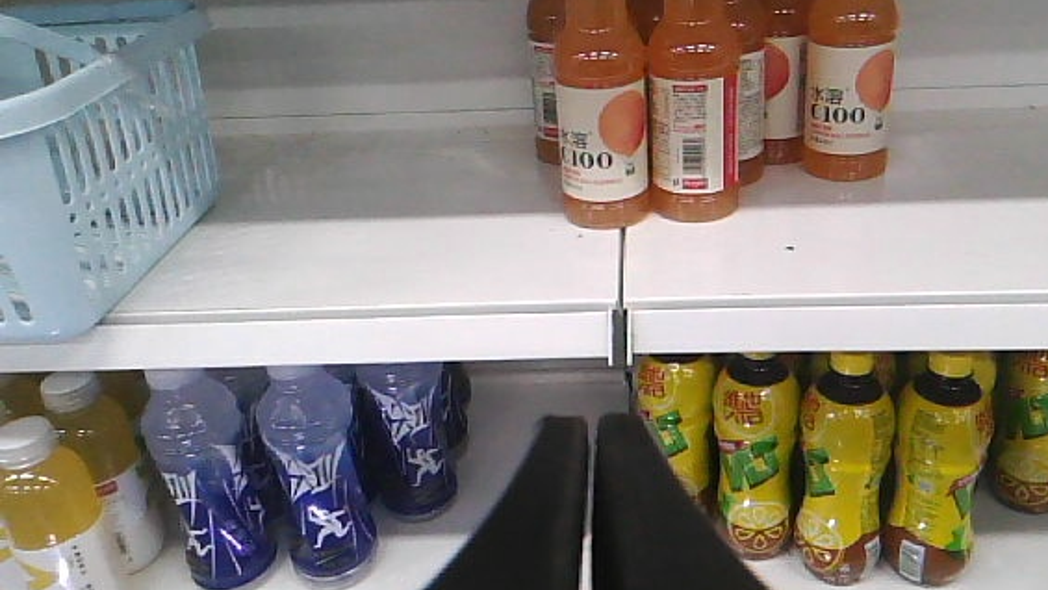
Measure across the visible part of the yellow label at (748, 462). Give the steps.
Real size: about 5.3 cm
Edges: (720, 460), (788, 465)
Size in pixels = sqrt((788 - 720)^2 + (465 - 460)^2) = 68 px
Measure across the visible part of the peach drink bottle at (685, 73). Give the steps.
Real size: about 5.8 cm
Edges: (650, 73), (737, 73)
Size in pixels = 737 - 650 = 87 px
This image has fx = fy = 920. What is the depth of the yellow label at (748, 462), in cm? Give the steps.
Distance = focal length * real size / size in pixels = 920 * 5.3 / 68 = 71.7 cm
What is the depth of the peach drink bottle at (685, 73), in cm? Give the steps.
Distance = focal length * real size / size in pixels = 920 * 5.8 / 87 = 61.3 cm
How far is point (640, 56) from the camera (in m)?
0.613
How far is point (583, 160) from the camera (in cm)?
63.3
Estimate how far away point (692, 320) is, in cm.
55.5
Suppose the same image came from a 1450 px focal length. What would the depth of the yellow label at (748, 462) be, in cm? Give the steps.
Distance = focal length * real size / size in pixels = 1450 * 5.3 / 68 = 113.0 cm
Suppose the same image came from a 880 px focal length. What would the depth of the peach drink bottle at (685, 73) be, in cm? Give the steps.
Distance = focal length * real size / size in pixels = 880 * 5.8 / 87 = 58.7 cm
